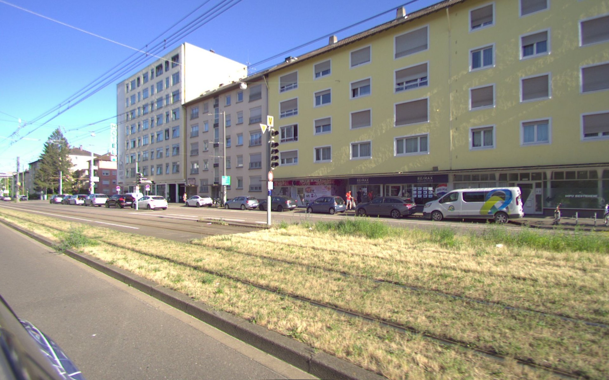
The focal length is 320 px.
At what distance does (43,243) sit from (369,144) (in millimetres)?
24222

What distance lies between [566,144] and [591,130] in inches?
52.1

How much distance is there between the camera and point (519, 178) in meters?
21.3

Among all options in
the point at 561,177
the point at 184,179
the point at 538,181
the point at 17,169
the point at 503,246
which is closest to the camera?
the point at 503,246

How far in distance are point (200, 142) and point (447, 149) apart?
34.8 metres

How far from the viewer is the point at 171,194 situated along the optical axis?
2149 inches

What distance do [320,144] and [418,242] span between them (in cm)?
2367

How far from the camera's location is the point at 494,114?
22.0m

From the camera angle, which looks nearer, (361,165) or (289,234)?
(289,234)

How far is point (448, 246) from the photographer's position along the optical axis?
808 cm

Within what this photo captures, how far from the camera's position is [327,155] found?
31949mm

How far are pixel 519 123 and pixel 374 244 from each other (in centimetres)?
1835

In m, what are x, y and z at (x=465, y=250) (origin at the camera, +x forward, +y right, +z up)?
(7.64, 4.00, -1.45)

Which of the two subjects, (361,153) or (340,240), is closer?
(340,240)

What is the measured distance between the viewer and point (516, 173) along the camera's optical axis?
2136 centimetres

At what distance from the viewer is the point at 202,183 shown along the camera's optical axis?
46.6 m

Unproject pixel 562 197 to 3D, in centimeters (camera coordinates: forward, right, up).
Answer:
(1946, 1615, -53)

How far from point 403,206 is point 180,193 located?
44.4 meters

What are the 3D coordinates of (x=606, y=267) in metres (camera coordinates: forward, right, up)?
(6.00, 5.81, -1.45)

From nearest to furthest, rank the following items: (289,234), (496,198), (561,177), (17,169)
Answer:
(289,234) → (496,198) → (561,177) → (17,169)

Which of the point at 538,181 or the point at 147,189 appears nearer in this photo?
the point at 538,181

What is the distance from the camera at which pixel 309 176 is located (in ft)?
108

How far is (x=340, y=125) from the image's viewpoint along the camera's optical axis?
30453 mm
